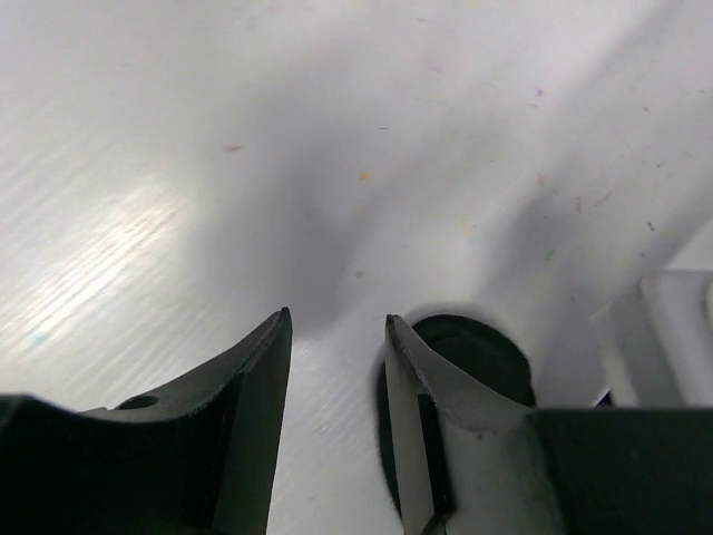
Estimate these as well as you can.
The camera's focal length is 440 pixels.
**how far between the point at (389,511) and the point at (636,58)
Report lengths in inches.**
10.3

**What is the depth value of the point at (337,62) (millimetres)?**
179

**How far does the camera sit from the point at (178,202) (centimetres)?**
17.1

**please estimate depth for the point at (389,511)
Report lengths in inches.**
8.6

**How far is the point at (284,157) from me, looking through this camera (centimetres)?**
17.9

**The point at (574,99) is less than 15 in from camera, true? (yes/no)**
Yes

